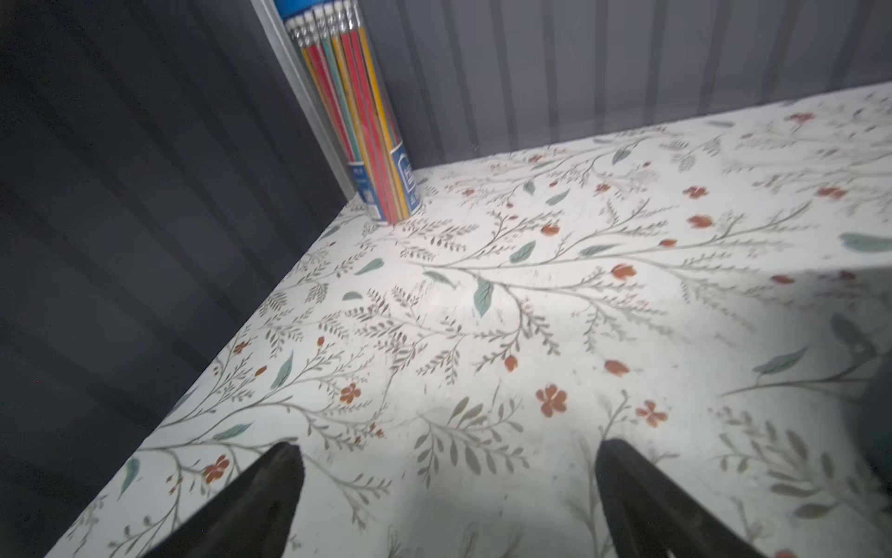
distance gripper fingertips→the pencil tube at (x=364, y=119) in mm? Number only. 295
